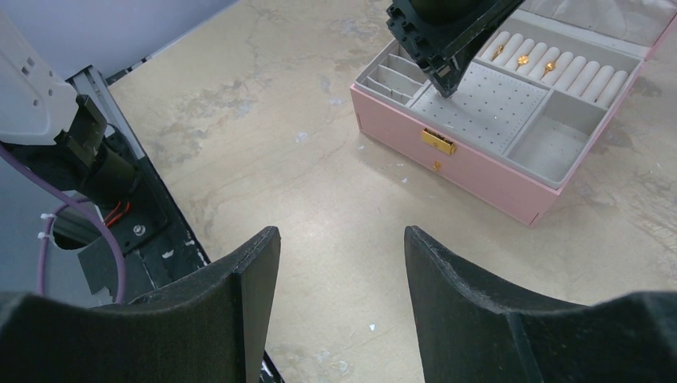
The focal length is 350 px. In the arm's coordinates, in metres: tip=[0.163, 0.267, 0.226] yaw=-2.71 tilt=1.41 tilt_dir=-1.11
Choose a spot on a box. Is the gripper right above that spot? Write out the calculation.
Box: at (478, 163)
Going straight down, the gripper lands at: (385, 320)
Offset right in the picture ≈ 0.101 m
Offset up in the picture ≈ 0.125 m
Picture right, in the arm's axes = (cos(yaw), sin(yaw)) = (cos(-2.71), sin(-2.71)) = (-0.908, -0.418)
Picture up, in the arm's axes = (-sin(yaw), cos(yaw)) = (0.418, -0.908)
Move = offset right * picture right + offset up * picture up = 0.101 * (-0.908, -0.418) + 0.125 * (0.418, -0.908) = (-0.039, -0.156) m
Target = tip + move = (0.163, 0.267) + (-0.039, -0.156) = (0.124, 0.111) m
Length of the move = sqrt((-0.039)^2 + (-0.156)^2) = 0.161 m
Lined up (within 0.02 m)? 0.161 >= 0.02, so no
